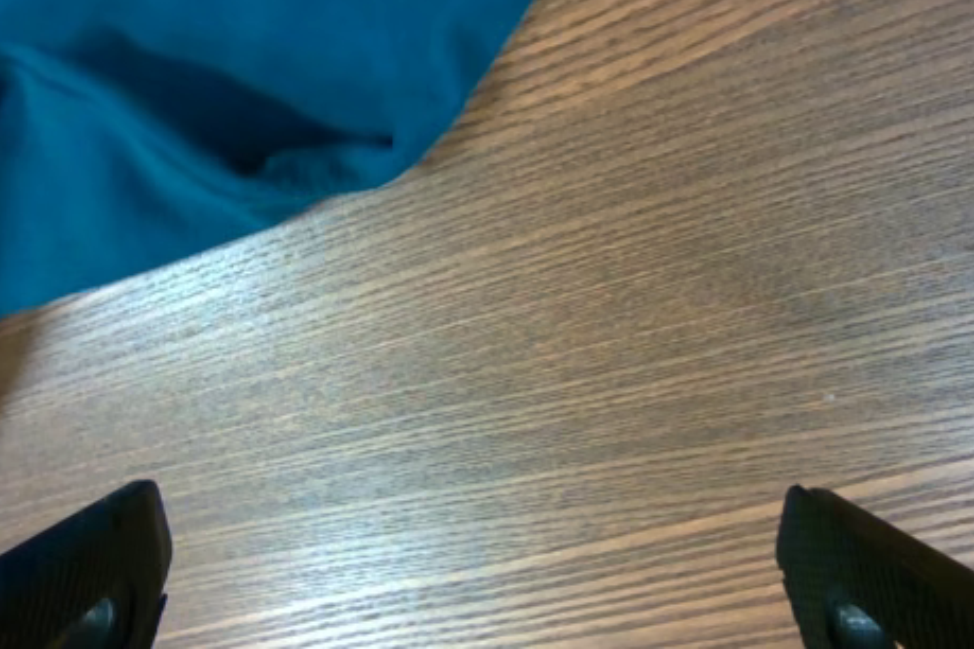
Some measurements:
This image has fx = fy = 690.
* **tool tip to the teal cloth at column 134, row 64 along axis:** 0.13 meters
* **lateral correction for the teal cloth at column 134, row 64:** Left
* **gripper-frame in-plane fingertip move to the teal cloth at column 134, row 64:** 0.10 meters to the left / 0.04 meters up
